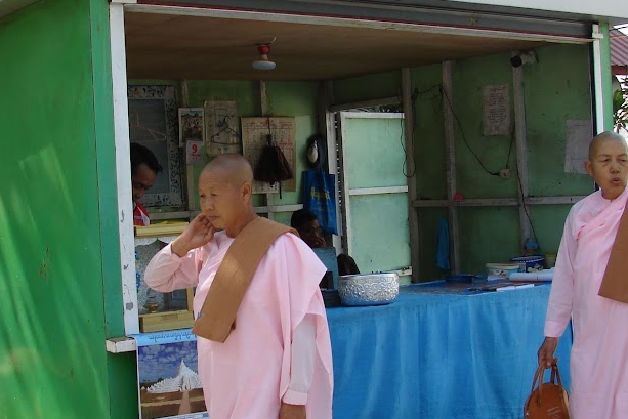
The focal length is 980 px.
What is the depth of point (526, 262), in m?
6.961
